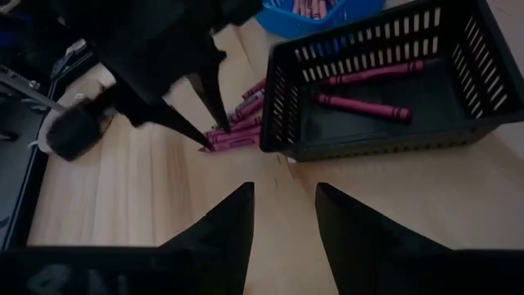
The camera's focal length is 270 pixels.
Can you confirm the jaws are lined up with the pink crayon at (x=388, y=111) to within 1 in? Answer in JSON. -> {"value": false}
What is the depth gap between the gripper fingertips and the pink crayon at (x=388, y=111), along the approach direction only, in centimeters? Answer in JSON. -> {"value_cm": 11.9}
